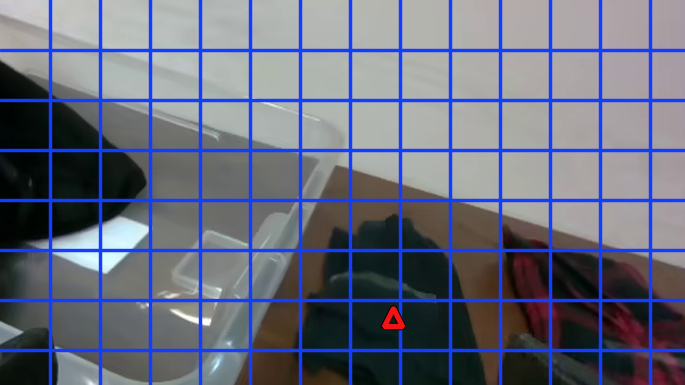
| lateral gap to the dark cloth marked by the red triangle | right by 8 cm |
